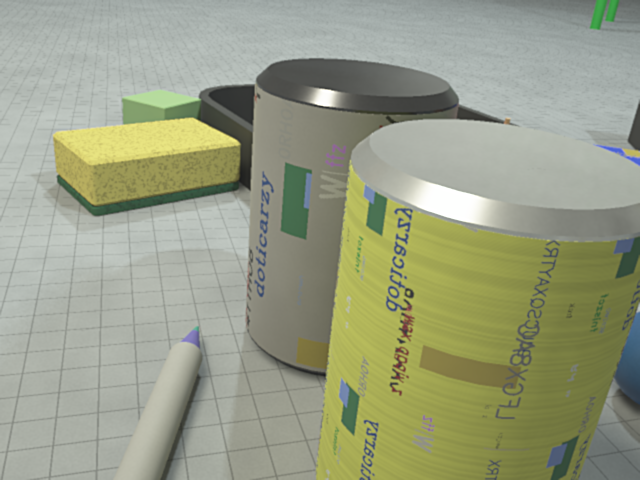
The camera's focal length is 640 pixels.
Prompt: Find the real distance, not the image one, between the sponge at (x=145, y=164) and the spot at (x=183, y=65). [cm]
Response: 45.9 centimeters

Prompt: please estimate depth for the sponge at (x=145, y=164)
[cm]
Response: 36.8 centimeters

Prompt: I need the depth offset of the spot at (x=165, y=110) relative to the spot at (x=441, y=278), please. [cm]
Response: 31.2 centimeters

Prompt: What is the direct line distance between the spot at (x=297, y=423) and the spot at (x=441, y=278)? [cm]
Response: 11.3 centimeters

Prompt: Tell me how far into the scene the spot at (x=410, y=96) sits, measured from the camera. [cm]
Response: 20.5 centimeters

